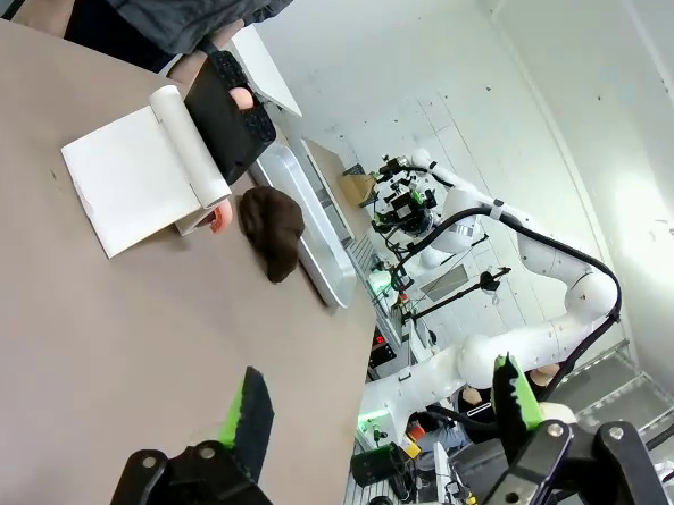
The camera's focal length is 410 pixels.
**Is the camera more than 100 centimeters away from point (671, 360)? Answer yes or no.**
yes

**From where this photo was taken, how far away is the table near (97, 337), in cm? Round it.**
24 centimeters

**How far off is the cloth near (272, 230) from whoever took this picture, in cm? Round it.**
55 centimeters

**distance from camera to point (595, 318), in cm? Round it.**
83 centimeters

**Which is nearer to us in this shot, point (191, 313) or point (424, 342)?**
point (191, 313)

**I need to know: is point (319, 371) over 30 centimeters from the camera? Answer yes or no.**
yes

